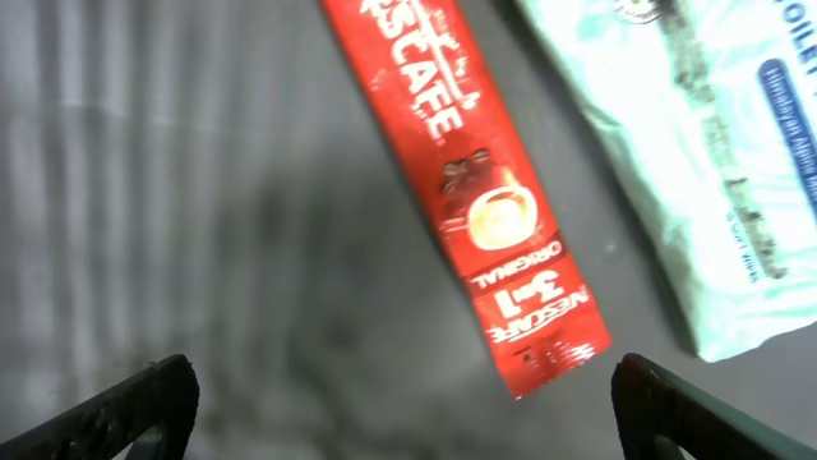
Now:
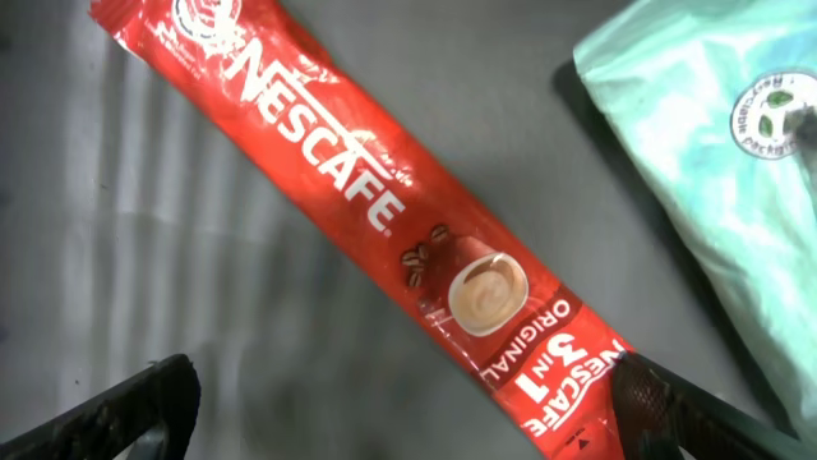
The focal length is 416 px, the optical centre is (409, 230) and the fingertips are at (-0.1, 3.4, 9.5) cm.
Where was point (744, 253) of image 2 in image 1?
[622, 106]
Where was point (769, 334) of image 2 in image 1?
[639, 175]
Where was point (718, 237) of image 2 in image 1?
[603, 94]
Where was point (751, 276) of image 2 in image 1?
[626, 126]
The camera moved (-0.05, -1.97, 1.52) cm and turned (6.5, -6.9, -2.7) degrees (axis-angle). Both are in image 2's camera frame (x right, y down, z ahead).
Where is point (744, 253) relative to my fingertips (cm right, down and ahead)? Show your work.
In image 1: (622, 106)
Lens distortion: small
Corrected for the turn = (622, 106) rotated by (-6.5, 6.9, 2.7) degrees = (688, 161)
Shift in y = 161 - 253 = -92 px
Pixels from centre = 161 - 230 = -69 px
Depth = (focal length · move down - pixels from centre · move ahead) / shift = (416 · (-1.97) - (-69) · 1.52) / (-92) = (-819.52 - (-104.88)) / (-92) = -714.64 / (-92) = 7.8 cm
Right of the camera = (x - centre x) · depth / focal length = (744 - 409) · 7.8 / 416 = 6.3 cm
Down from the camera = (y - centre y) · depth / focal length = (253 - 230) · 7.8 / 416 = 0.4 cm
From the fingertips = (right, down, depth) - fingertips = (6.3, 0.4, 7.8) - (-0.1, 3.4, 9.5) = (6.4, -3.0, -1.7) cm
Between the fingers? no
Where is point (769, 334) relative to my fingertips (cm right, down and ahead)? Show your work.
In image 1: (639, 175)
Lens distortion: small
Corrected for the turn = (639, 175) rotated by (-6.5, 6.9, 2.7) degrees = (709, 233)
Shift in y = 233 - 334 = -101 px
Pixels from centre = 233 - 230 = 3 px
Depth = (focal length · move down - pixels from centre · move ahead) / shift = (416 · (-1.97) - 3 · 1.52) / (-101) = (-819.52 - 4.56) / (-101) = -824.08 / (-101) = 8.2 cm
Right of the camera = (x - centre x) · depth / focal length = (769 - 409) · 8.2 / 416 = 7.1 cm
Down from the camera = (y - centre y) · depth / focal length = (334 - 230) · 8.2 / 416 = 2.0 cm
From the fingertips = (right, down, depth) - fingertips = (7.1, 2.0, 8.2) - (-0.1, 3.4, 9.5) = (7.2, -1.4, -1.3) cm
Between the fingers? no
